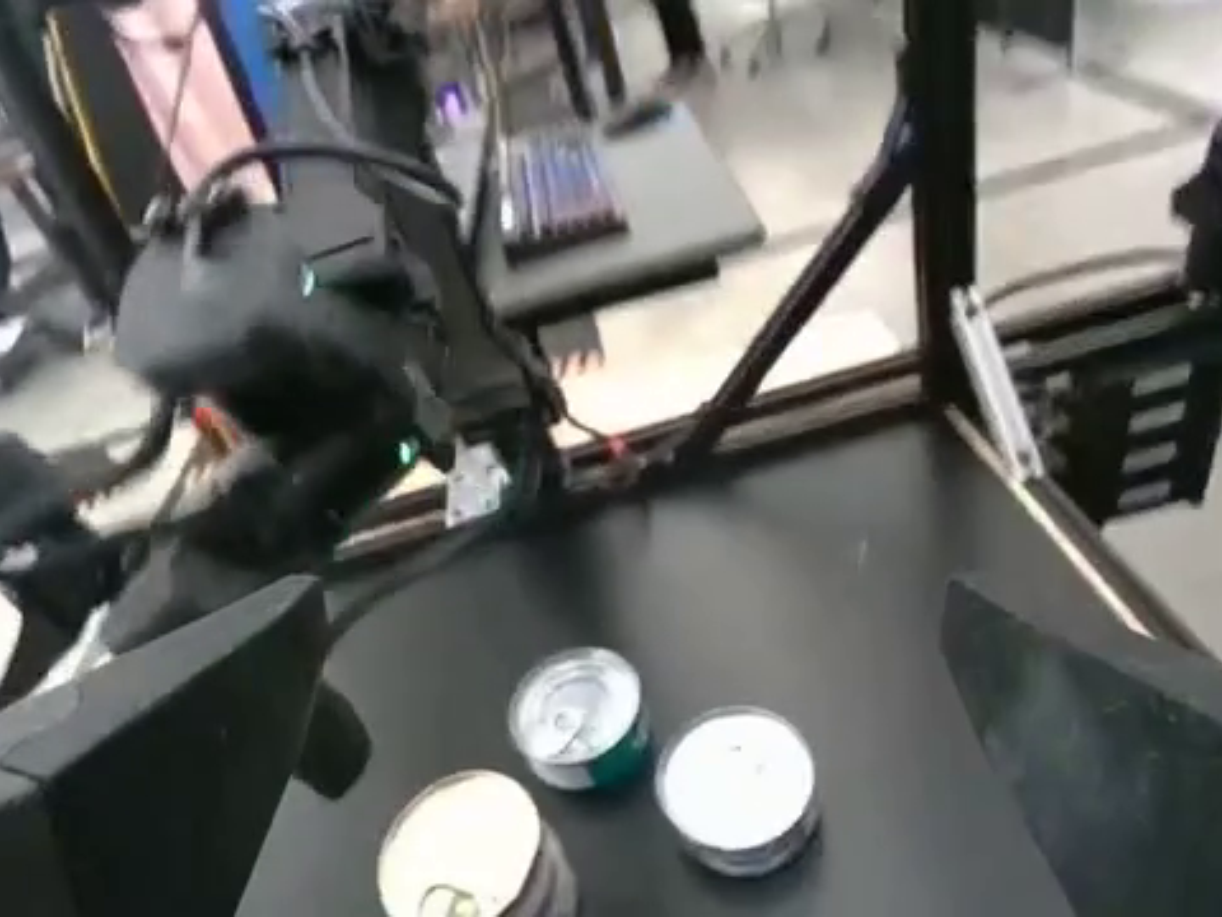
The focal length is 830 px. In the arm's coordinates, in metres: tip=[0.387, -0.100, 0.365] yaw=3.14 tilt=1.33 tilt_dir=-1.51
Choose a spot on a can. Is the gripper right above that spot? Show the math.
Can: pixel (737, 780)
Where the gripper would land: below the image
Offset right in the image: about -0.002 m
Offset up in the image: about 0.194 m
Image right, in the arm's axes = (cos(yaw), sin(yaw)) = (cos(3.14), sin(3.14)) = (-1.000, 0.002)
Image up, in the arm's axes = (-sin(yaw), cos(yaw)) = (-0.002, -1.000)
Move = offset right * image right + offset up * image up = -0.002 * (-1.000, 0.002) + 0.194 * (-0.002, -1.000) = (0.002, -0.194) m
Target = tip + move = (0.387, -0.100) + (0.002, -0.194) = (0.389, -0.294) m
Length of the move = sqrt(0.002^2 + (-0.194)^2) = 0.194 m
Lined up (within 0.02 m)? 0.194 >= 0.02, so no
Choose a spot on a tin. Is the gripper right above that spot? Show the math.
Tin: pixel (469, 864)
Where the gripper would land: below the image
Offset right in the image: about -0.138 m
Offset up in the image: about 0.148 m
Image right, in the arm's axes = (cos(yaw), sin(yaw)) = (cos(3.14), sin(3.14)) = (-1.000, 0.002)
Image up, in the arm's axes = (-sin(yaw), cos(yaw)) = (-0.002, -1.000)
Move = offset right * image right + offset up * image up = -0.138 * (-1.000, 0.002) + 0.148 * (-0.002, -1.000) = (0.138, -0.148) m
Target = tip + move = (0.387, -0.100) + (0.138, -0.148) = (0.525, -0.248) m
Length of the move = sqrt(0.138^2 + (-0.148)^2) = 0.202 m
Lined up (within 0.02 m)? 0.202 >= 0.02, so no
